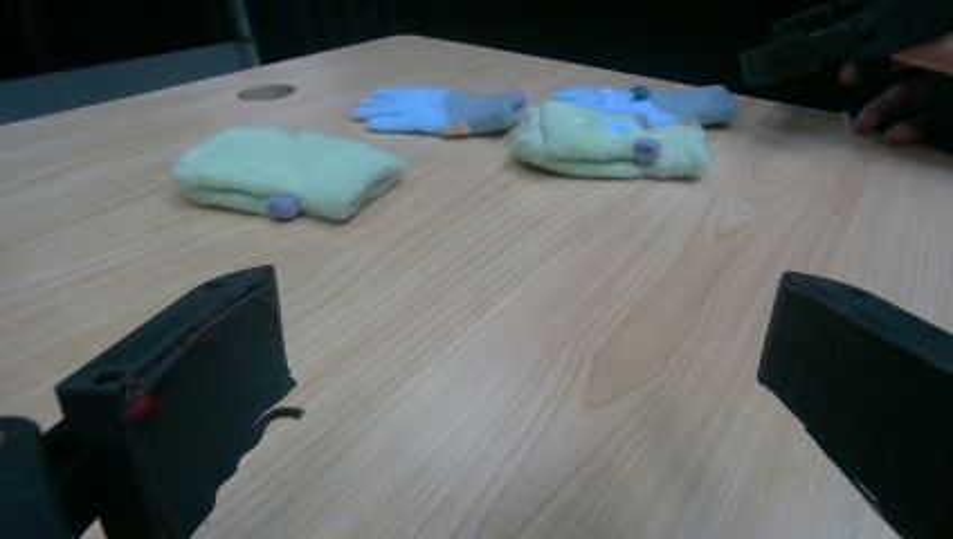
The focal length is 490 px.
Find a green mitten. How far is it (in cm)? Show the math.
Position in the image: (286, 171)
Endpoints: (174, 164), (396, 182)
Size in the image = sqrt((396 - 174)**2 + (182 - 164)**2) = 223 px
Actual size ~ 11.7 cm
Distance from the camera = focal length * actual size / size in the image = 490 * 11.7 / 223 = 25.7 cm
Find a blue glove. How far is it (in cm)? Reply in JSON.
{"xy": [439, 108], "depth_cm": 36.0}
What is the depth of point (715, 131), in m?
0.356
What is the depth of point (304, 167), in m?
0.262
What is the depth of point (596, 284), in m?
0.209
